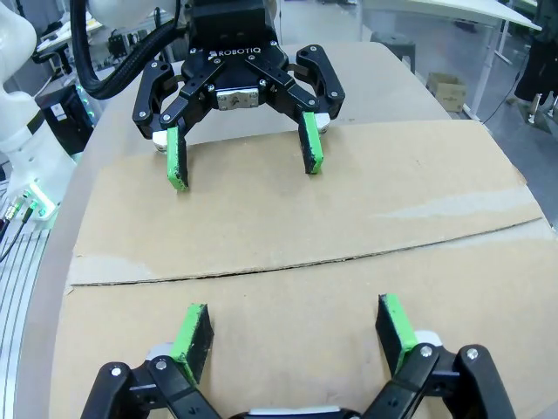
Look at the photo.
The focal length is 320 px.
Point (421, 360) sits 0.087m from the camera.
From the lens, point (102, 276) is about 0.177m away.
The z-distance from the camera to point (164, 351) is 0.101m.
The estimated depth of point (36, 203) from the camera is 0.507m.
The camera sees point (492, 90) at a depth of 2.045m.
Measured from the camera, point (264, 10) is 0.193m away.
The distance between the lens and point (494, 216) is 0.185m.
